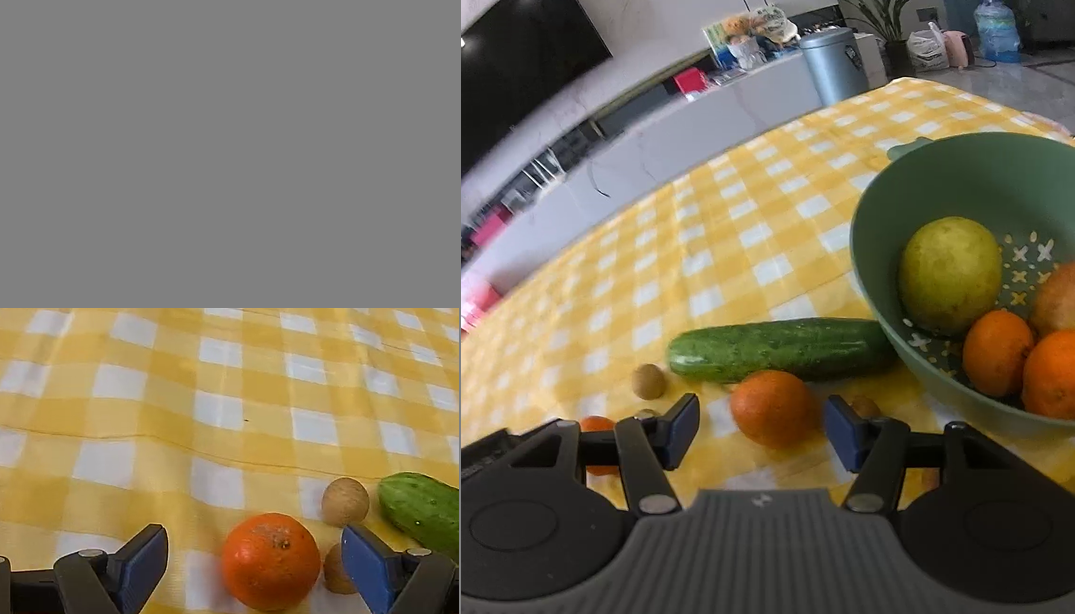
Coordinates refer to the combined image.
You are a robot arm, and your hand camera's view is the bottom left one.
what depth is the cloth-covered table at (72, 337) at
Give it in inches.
11.0in

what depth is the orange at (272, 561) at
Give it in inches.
7.1in

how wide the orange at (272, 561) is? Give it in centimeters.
4.4cm

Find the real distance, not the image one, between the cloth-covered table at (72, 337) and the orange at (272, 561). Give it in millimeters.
199mm

